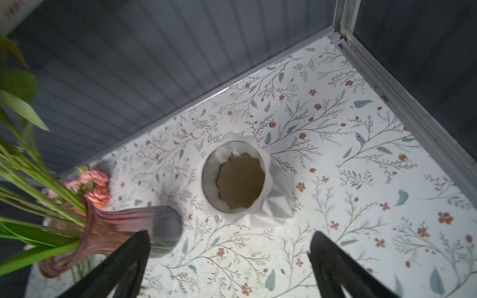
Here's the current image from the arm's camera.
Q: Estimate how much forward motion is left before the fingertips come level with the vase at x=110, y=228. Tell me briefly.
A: Approx. 12.1 cm.
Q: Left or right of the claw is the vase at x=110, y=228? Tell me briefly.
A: Looks like left.
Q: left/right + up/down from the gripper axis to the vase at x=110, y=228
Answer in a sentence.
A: Shift 18.6 cm left and 14.1 cm down.
